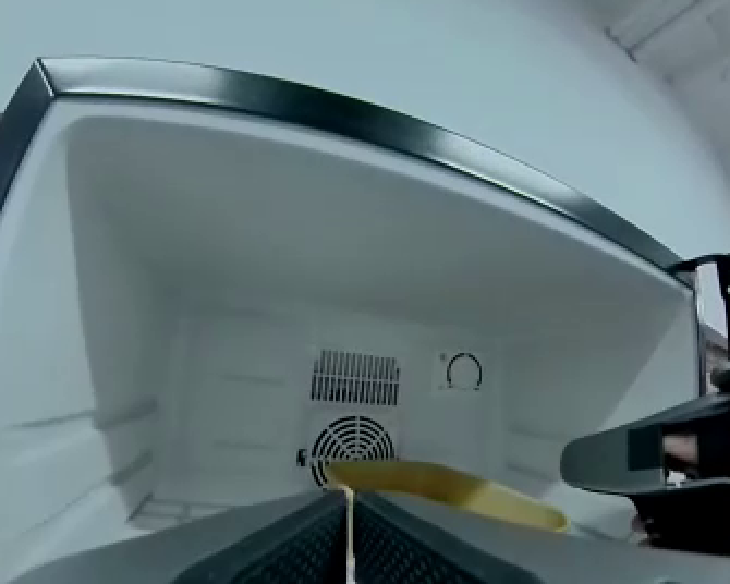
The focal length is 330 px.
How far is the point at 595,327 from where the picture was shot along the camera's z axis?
0.25m

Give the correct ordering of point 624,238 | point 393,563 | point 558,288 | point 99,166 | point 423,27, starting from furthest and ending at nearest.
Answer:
point 423,27 → point 558,288 → point 624,238 → point 99,166 → point 393,563

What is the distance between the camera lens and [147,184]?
0.11 m

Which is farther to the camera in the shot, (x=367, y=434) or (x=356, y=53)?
(x=356, y=53)

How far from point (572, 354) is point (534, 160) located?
1.661 feet

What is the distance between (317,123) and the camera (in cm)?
11.2

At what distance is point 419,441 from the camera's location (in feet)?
1.05

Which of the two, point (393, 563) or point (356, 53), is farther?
point (356, 53)

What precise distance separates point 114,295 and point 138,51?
0.52 metres

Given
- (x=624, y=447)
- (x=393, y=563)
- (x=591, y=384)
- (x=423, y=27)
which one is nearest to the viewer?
(x=393, y=563)

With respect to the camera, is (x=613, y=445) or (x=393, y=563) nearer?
(x=393, y=563)

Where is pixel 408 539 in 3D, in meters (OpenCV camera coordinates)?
(0.012, 0.064, 0.071)

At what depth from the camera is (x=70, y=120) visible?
83 millimetres

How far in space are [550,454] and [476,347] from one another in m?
0.14

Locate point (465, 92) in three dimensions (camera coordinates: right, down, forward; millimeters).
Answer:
(203, -404, 610)

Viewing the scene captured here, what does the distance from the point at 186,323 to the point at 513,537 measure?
28.7 centimetres

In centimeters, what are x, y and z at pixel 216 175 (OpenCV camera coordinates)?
(-5.5, -4.5, 11.6)

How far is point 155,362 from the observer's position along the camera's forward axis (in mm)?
222

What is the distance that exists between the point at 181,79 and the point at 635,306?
0.29 m

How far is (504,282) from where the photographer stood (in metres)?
0.20

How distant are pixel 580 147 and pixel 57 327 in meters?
0.98

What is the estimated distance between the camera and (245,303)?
0.29m

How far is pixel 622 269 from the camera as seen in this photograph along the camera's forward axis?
0.562 ft
